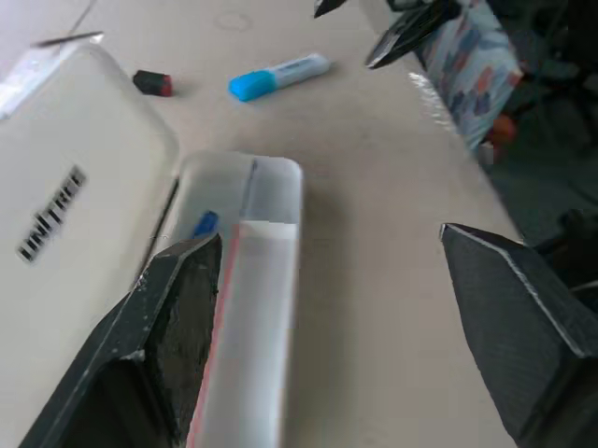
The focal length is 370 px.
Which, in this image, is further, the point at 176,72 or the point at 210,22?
the point at 210,22

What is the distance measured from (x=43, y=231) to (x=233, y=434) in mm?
119

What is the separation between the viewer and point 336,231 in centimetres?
24.6

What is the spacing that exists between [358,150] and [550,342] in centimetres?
25.8

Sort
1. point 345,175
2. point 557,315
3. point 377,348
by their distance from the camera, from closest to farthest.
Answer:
point 557,315 → point 377,348 → point 345,175

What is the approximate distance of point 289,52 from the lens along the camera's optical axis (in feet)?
1.312

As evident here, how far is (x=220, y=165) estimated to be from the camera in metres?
0.264

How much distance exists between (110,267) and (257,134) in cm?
16.6

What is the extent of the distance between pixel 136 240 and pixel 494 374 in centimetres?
18.2

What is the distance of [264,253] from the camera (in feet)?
0.736

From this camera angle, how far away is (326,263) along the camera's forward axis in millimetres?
228

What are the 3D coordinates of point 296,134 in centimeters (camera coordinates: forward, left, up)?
(31.0, 0.3, 7.5)

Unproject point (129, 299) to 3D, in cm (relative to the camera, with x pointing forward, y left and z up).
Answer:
(6.6, 3.1, -1.4)

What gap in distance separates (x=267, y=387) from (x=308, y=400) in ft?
0.067

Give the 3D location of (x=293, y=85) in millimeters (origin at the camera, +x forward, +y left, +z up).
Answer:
(360, 6, 136)

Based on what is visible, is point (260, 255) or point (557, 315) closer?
point (557, 315)

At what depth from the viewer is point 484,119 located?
1.155 m

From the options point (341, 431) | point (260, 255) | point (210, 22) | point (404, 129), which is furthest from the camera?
point (210, 22)

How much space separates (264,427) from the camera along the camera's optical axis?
0.163 metres

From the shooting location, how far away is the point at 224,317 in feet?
0.642

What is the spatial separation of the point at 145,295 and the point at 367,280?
0.566 ft

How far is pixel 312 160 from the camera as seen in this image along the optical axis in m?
0.292
